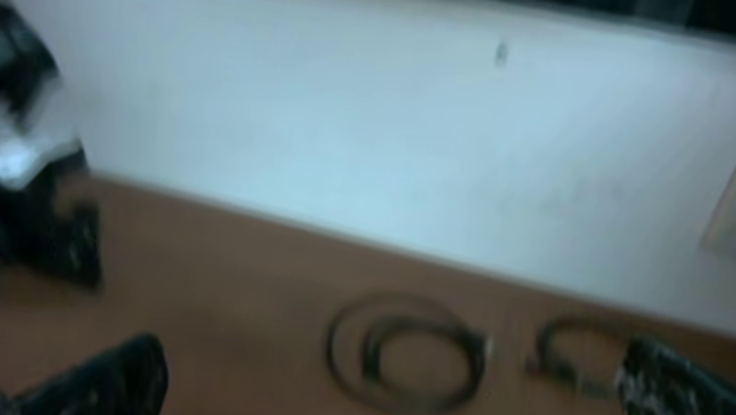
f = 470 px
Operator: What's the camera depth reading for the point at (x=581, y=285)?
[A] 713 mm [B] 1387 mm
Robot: [A] 713 mm
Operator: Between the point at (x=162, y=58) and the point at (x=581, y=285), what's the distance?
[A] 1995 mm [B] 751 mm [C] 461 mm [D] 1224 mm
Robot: [B] 751 mm
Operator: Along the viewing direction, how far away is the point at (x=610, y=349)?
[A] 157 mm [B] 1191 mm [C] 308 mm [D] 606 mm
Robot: [D] 606 mm
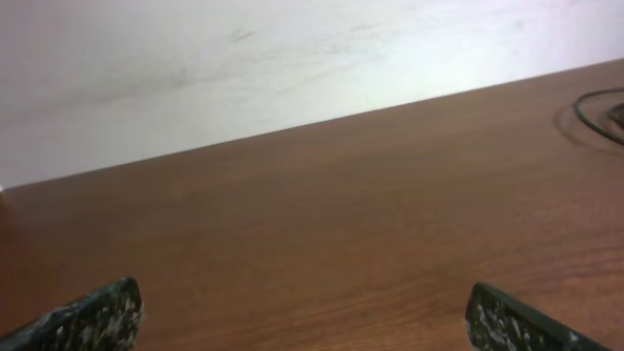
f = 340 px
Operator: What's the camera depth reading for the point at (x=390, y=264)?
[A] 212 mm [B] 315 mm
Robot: [B] 315 mm
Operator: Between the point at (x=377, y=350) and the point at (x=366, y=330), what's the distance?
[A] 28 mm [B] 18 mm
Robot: [B] 18 mm
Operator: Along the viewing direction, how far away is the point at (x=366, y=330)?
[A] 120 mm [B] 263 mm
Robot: [B] 263 mm
